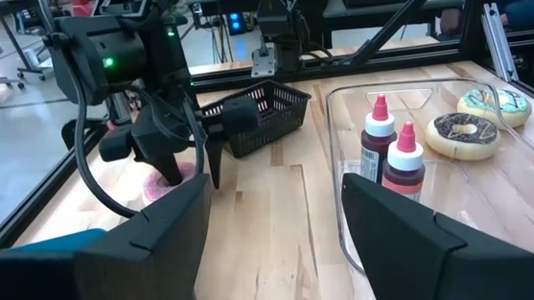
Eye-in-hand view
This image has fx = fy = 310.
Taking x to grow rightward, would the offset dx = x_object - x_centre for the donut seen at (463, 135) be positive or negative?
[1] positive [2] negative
[1] positive
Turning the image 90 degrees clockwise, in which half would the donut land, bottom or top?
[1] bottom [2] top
[1] bottom
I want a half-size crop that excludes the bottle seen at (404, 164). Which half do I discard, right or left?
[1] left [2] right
[2] right
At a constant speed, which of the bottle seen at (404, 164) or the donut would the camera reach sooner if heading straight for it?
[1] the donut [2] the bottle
[2] the bottle
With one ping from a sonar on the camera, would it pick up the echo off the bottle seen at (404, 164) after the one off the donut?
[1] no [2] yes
[1] no
